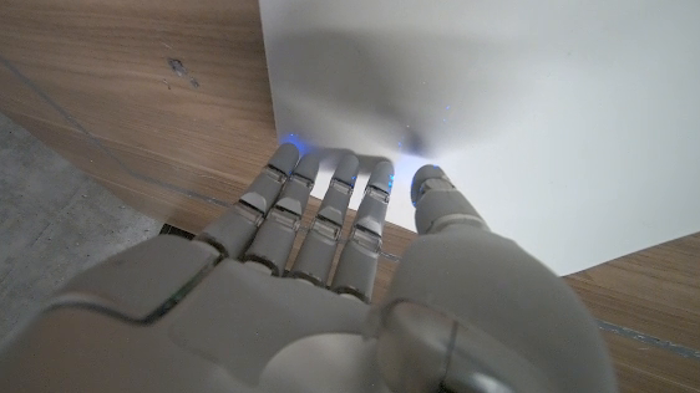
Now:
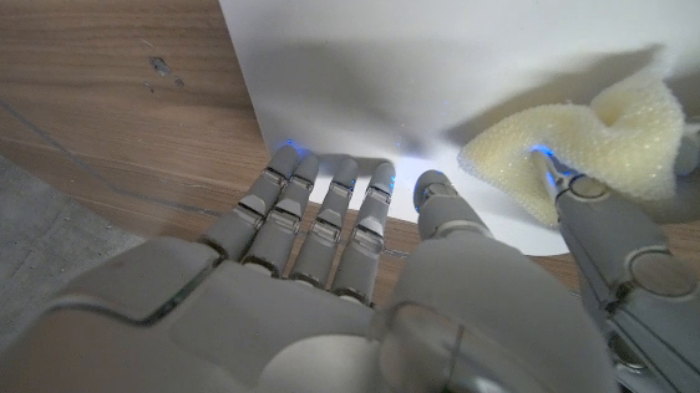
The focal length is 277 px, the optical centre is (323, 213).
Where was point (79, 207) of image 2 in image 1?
[95, 185]
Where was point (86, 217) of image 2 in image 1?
[102, 195]
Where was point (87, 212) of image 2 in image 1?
[103, 190]
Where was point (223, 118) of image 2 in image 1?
[233, 118]
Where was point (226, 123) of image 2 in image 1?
[235, 123]
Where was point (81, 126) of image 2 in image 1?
[103, 112]
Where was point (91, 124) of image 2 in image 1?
[112, 112]
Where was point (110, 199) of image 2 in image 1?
[125, 181]
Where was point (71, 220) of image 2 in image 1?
[88, 197]
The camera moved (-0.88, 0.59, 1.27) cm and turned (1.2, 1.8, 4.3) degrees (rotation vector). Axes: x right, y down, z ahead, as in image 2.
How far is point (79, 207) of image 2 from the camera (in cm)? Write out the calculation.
Match in image 1: (95, 185)
Lens distortion: small
Without the rotation = (95, 185) rotated by (-1.2, -1.8, -4.3) degrees = (79, 208)
Shift in y = 208 - 207 = 1 px, too small to triangulate
Estimated depth ≈ 59.4 cm
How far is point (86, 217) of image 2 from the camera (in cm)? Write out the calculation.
Match in image 1: (102, 195)
Lens distortion: small
Without the rotation = (102, 195) rotated by (-1.2, -1.8, -4.3) degrees = (87, 218)
Shift in x = 87 - 86 = 1 px, too small to triangulate
Estimated depth ≈ 61.4 cm
